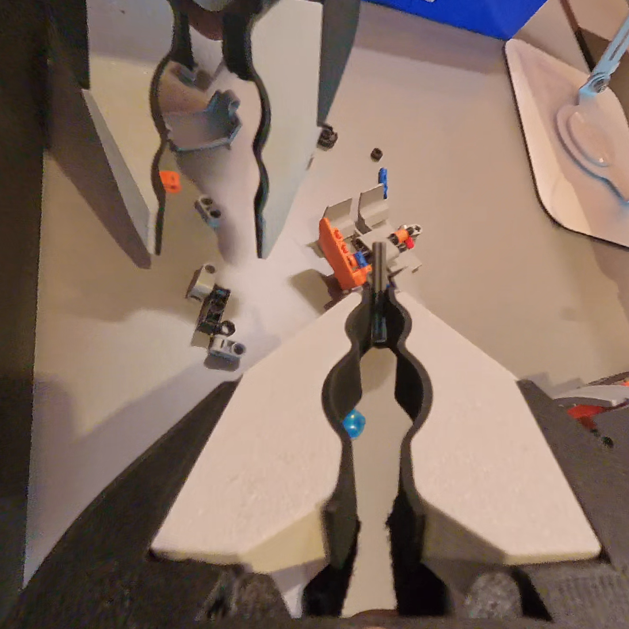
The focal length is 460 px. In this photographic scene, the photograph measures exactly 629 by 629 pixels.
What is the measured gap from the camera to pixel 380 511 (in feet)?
0.726

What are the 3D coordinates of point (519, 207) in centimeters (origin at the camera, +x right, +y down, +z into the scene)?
(16.8, -8.5, 35.8)

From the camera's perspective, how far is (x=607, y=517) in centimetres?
6.1

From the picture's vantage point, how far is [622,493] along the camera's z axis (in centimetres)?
6.4

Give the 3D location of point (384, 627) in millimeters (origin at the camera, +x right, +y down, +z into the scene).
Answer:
(8, 35, 50)

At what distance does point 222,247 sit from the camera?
0.254 metres

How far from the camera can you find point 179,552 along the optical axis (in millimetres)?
65

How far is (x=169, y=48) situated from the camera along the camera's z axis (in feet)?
0.557

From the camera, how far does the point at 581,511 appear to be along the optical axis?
6.3 cm

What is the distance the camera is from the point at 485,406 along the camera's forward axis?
8.4 cm

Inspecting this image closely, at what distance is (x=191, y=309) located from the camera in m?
0.235

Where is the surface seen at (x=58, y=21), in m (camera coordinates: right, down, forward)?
(-0.076, -0.090, 0.162)
